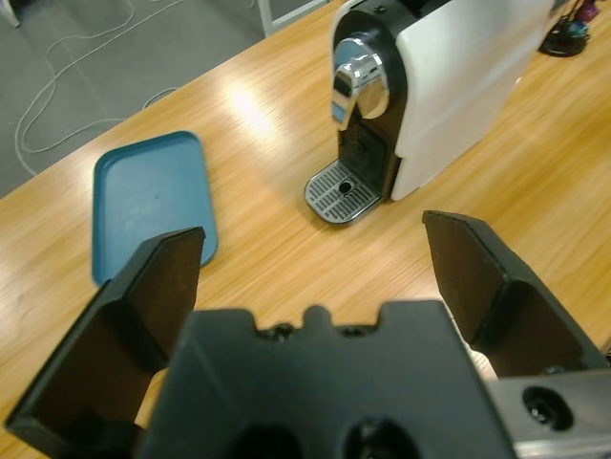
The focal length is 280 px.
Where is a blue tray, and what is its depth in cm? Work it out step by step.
Pixel: (151, 190)
Opposite edges: (92, 217), (209, 194)
Apparent size = √((209 − 92)² + (217 − 194)²) = 119 px
Real size ≈ 17.4 cm
Distance from the camera = focal length × real size ÷ apparent size = 280 × 17.4 ÷ 119 = 40.9 cm
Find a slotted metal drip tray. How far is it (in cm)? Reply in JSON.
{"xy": [338, 196], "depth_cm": 36.9}
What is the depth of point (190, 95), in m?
0.499
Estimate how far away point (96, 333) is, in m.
0.069
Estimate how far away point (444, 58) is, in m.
0.209
